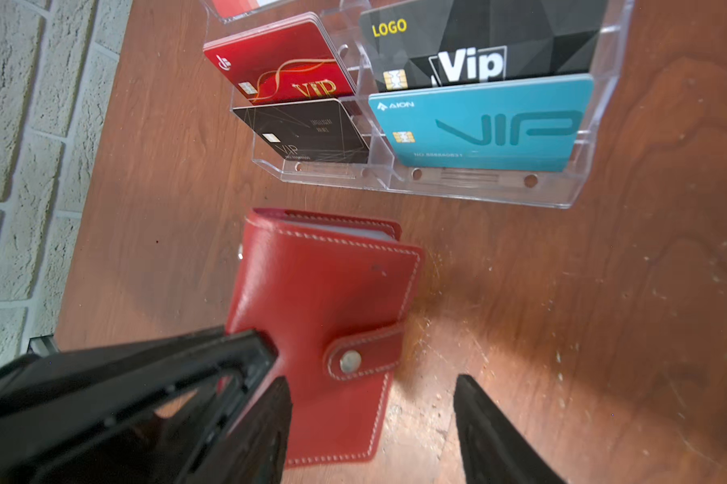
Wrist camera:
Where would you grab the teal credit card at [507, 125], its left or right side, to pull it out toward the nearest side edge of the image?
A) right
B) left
A

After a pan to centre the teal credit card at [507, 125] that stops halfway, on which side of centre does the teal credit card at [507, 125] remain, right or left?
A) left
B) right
B

